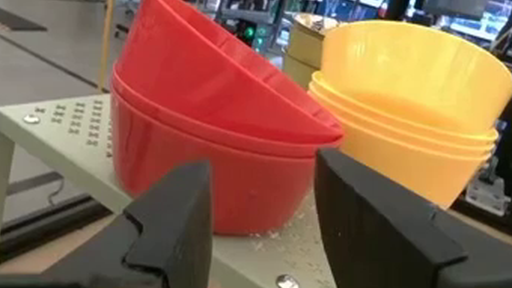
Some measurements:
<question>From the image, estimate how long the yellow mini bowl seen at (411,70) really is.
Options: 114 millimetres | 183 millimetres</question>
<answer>114 millimetres</answer>
